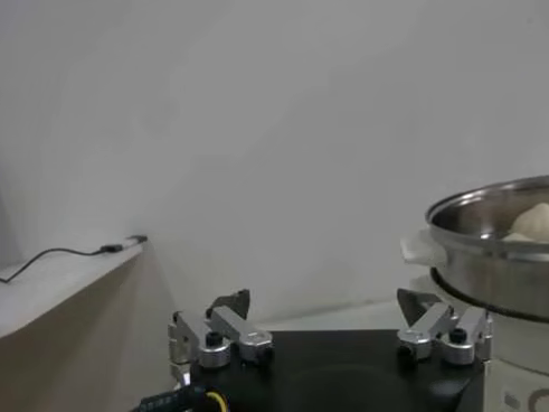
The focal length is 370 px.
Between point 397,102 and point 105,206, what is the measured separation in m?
0.594

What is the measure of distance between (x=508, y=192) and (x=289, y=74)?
1.354ft

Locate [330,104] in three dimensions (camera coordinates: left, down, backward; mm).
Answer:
(-103, -184, -666)

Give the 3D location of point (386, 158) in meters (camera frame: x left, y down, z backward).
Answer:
(-0.209, -0.088, -0.669)

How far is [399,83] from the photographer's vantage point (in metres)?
0.644

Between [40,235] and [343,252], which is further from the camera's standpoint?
[40,235]

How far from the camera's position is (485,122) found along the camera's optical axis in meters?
0.636

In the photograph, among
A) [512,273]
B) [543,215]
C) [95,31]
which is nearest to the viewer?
[512,273]

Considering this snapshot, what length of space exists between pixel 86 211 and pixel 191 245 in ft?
0.720

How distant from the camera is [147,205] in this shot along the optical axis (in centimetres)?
74.1

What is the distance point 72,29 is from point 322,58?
46.2 cm

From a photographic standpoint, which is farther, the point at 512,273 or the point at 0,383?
the point at 0,383

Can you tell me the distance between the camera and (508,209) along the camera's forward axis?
487mm

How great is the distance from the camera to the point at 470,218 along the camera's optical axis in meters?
0.484

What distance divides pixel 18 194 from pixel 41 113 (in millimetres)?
169

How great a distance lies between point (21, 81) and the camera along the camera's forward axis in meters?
0.731

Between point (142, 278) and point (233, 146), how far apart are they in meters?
0.327

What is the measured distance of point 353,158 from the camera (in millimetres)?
677

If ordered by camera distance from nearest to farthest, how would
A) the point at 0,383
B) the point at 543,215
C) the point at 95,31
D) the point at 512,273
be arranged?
the point at 512,273
the point at 543,215
the point at 95,31
the point at 0,383

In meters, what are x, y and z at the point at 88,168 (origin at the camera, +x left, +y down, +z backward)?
(0.358, -0.072, -0.743)

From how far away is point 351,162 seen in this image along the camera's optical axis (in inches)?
26.72

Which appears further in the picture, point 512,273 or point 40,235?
point 40,235

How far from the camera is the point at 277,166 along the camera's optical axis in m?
0.697
